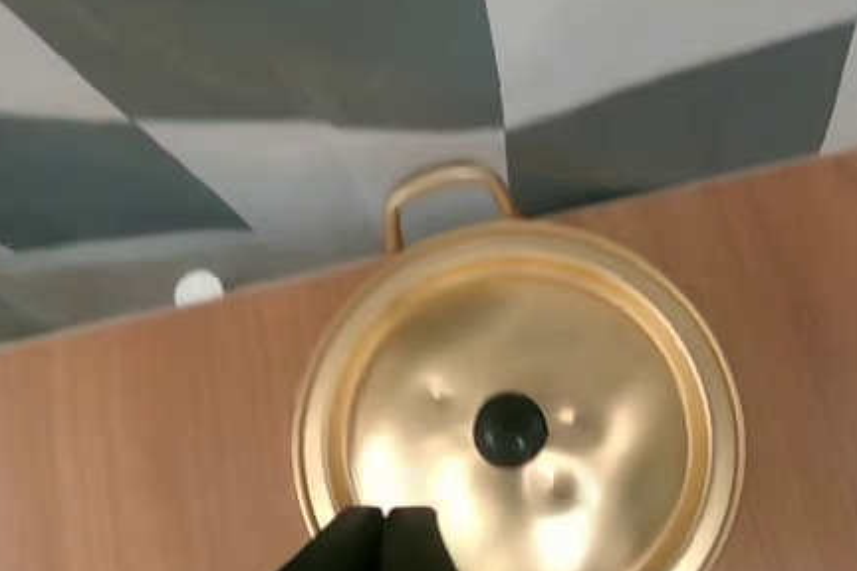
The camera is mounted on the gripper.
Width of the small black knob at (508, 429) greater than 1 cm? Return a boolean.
true

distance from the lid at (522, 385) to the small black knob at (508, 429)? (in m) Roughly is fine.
~0.03 m

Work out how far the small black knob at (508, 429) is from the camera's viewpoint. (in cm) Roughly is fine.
Depth: 27 cm.

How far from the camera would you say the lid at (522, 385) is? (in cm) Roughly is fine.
30 cm.

